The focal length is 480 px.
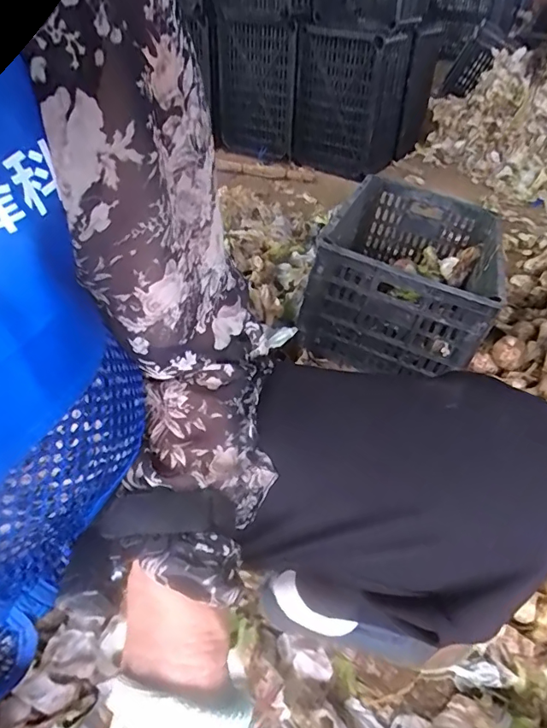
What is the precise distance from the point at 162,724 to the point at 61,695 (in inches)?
15.11

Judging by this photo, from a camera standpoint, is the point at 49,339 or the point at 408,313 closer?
the point at 49,339

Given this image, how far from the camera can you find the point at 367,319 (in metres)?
0.792

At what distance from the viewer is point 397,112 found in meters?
1.839

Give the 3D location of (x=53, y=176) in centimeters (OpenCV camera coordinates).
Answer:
(-7.4, -6.3, 16.2)

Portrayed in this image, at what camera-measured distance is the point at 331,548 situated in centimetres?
28.5

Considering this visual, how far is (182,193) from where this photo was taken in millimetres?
218

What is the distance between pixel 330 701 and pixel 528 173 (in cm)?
165.1

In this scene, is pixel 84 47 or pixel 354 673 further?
pixel 354 673

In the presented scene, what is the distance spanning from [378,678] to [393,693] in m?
0.020

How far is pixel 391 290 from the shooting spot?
739mm

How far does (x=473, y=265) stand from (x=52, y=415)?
1004mm

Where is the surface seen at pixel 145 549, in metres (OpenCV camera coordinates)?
(-0.065, 0.095, 0.249)

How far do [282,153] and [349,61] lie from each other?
15.91 inches

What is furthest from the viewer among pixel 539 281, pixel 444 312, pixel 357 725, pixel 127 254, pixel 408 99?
pixel 408 99

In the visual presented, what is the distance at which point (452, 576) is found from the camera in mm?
253

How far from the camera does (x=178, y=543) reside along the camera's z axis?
0.809ft

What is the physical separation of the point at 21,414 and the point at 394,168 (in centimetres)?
187.5

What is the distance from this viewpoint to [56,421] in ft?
0.660

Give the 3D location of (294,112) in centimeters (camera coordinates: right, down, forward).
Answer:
(7.2, -86.4, 162.7)

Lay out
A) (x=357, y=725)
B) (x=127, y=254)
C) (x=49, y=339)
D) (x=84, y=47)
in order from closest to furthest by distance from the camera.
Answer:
1. (x=84, y=47)
2. (x=49, y=339)
3. (x=127, y=254)
4. (x=357, y=725)

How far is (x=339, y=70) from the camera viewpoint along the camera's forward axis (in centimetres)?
145.8

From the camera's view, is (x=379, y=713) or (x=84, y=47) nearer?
(x=84, y=47)
